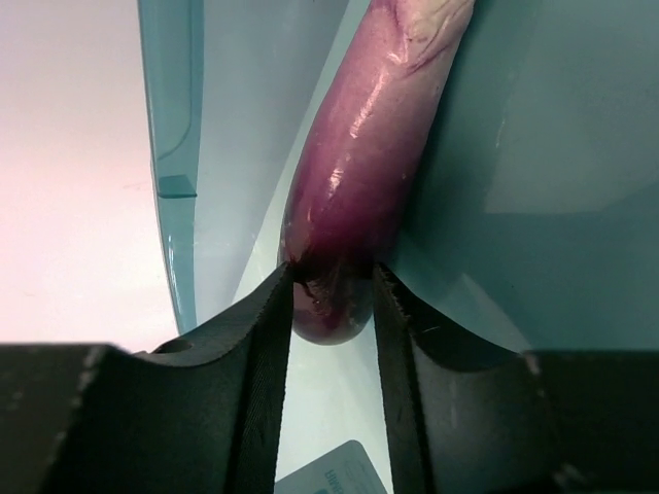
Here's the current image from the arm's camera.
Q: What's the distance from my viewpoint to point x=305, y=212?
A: 13 cm.
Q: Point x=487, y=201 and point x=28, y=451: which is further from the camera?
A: Point x=487, y=201.
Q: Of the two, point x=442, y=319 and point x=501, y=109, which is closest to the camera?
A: Point x=442, y=319.
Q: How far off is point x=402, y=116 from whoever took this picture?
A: 12 cm.
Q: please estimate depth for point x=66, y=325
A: 33 cm.
